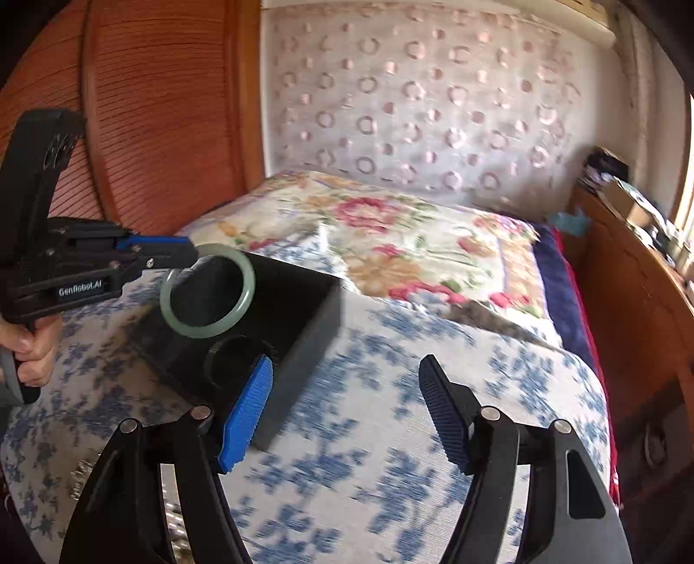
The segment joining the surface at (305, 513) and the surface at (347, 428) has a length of 6.8 centimetres.
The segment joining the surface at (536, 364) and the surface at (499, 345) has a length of 4.4 centimetres.
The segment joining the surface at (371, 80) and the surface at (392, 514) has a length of 207.1 centimetres.
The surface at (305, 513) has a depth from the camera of 12.1 centimetres.
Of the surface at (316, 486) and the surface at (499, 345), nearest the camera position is the surface at (316, 486).
